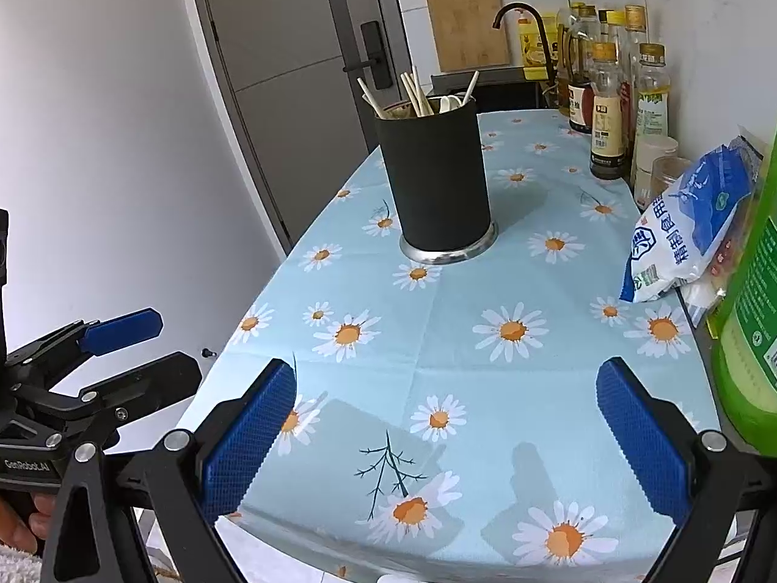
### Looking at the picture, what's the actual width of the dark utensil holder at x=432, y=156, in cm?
Roughly 10.0 centimeters.

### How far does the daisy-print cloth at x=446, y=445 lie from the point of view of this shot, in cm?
The depth is 24.4 centimeters.

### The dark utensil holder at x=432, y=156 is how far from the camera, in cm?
About 35.4 centimeters.

